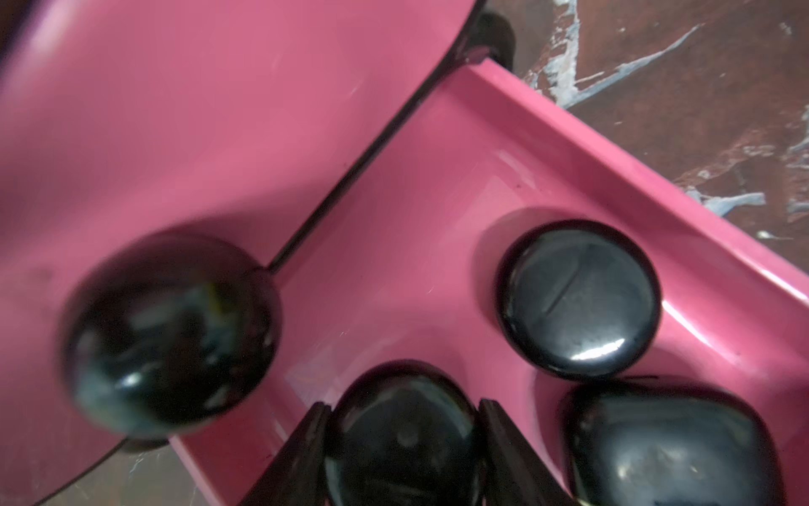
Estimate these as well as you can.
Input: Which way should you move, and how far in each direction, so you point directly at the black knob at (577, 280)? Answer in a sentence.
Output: Before approaching the black knob at (577, 280), the arm must first move 5.4 centimeters to the right and 4.1 centimeters up.
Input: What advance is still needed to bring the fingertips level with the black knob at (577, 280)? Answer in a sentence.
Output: Projected onto the approach axis, the distance from the fingertips to the black knob at (577, 280) comes to 1.2 centimeters.
